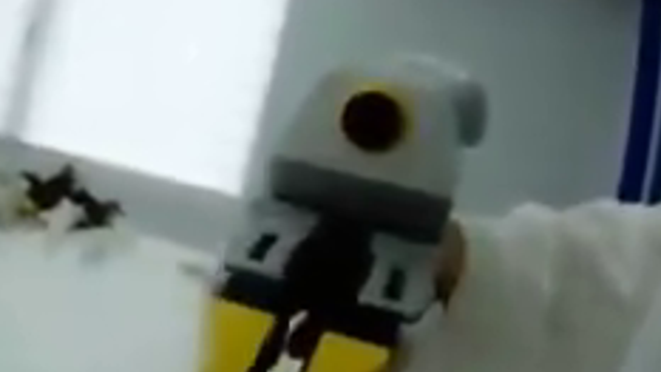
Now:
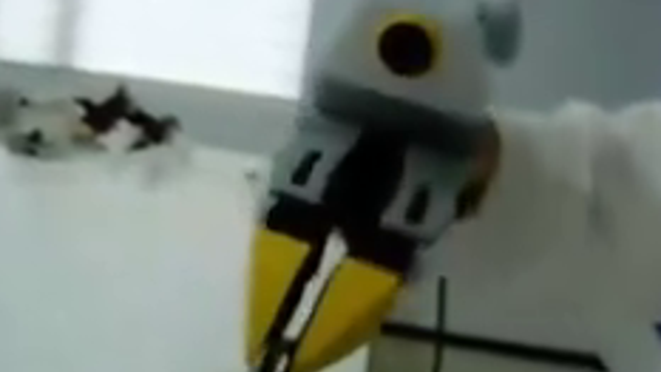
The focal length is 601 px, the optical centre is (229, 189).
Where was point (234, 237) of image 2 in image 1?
[171, 326]
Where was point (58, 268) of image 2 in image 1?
out of view
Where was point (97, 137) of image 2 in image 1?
[40, 213]
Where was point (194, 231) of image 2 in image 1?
[129, 317]
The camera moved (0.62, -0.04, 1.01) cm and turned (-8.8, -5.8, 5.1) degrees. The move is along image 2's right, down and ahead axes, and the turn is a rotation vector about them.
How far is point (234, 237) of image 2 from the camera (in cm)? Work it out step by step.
Same point in image 1: (171, 326)
Lens distortion: small
Corrected for the turn = (171, 326) rotated by (8.8, 5.8, -5.1) degrees = (241, 233)
Shift in x = 241 - 234 = 7 px, too small to triangulate
Estimated depth ≈ 116.0 cm
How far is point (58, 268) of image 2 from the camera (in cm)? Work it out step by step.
Same point in image 1: out of view, so can't triangulate
Estimated depth ≈ 86.7 cm
